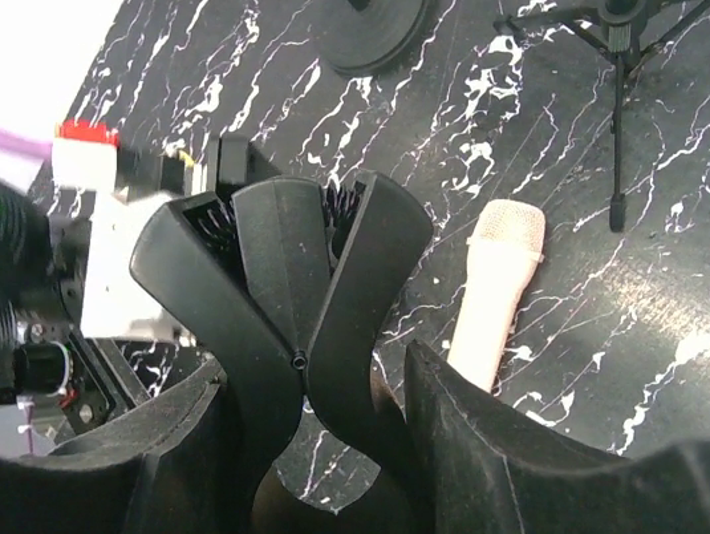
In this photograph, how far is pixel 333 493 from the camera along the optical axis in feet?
1.380

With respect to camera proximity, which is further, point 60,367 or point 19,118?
point 19,118

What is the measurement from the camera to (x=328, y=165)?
1.530 ft

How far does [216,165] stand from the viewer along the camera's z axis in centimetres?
22.4

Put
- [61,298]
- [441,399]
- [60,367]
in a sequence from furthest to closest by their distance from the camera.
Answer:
1. [60,367]
2. [61,298]
3. [441,399]

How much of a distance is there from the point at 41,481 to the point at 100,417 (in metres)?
0.609

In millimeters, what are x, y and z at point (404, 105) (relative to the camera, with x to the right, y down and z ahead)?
(40, -133, 436)

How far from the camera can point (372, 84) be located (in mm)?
454

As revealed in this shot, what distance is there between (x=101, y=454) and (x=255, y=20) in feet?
1.804

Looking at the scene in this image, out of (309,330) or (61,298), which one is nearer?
(309,330)

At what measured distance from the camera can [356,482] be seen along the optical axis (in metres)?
0.413

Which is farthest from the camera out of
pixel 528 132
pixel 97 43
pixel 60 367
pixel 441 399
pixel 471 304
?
pixel 97 43

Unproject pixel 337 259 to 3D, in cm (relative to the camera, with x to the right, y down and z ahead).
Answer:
(-0.4, -0.1, 10.7)

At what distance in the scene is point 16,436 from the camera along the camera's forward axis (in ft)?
2.167

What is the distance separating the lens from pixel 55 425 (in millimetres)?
620

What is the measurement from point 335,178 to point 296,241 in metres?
0.364

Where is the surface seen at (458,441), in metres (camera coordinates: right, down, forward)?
(0.017, 0.028, 0.084)

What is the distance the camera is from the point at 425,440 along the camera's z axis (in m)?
0.109

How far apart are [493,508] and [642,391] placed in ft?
1.016

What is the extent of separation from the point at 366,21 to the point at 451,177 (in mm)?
156

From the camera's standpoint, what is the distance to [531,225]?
1.102 feet

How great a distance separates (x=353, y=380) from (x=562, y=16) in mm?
308

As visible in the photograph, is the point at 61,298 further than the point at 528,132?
No
